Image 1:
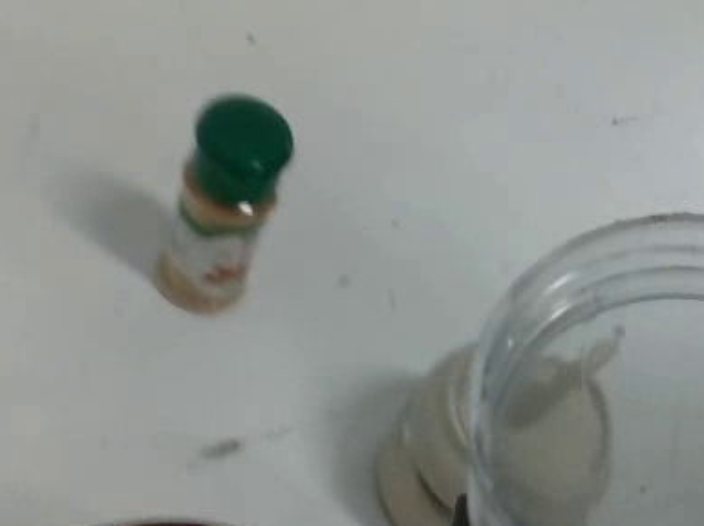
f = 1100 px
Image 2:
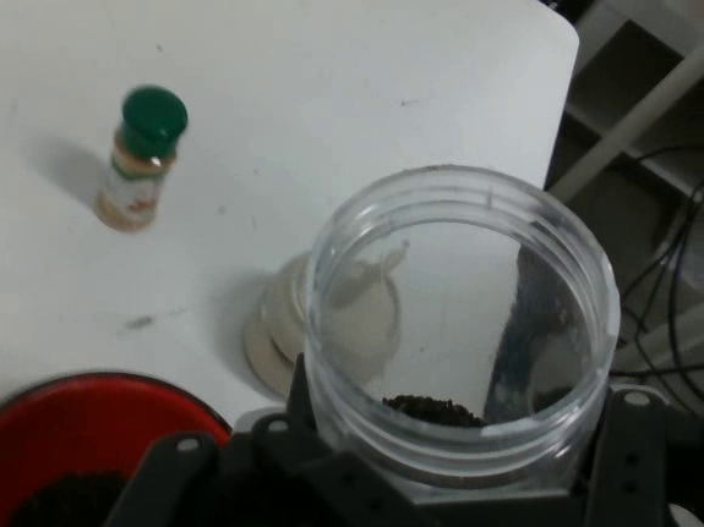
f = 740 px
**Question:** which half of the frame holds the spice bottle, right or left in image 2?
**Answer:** left

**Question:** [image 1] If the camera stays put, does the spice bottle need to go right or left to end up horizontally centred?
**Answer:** right

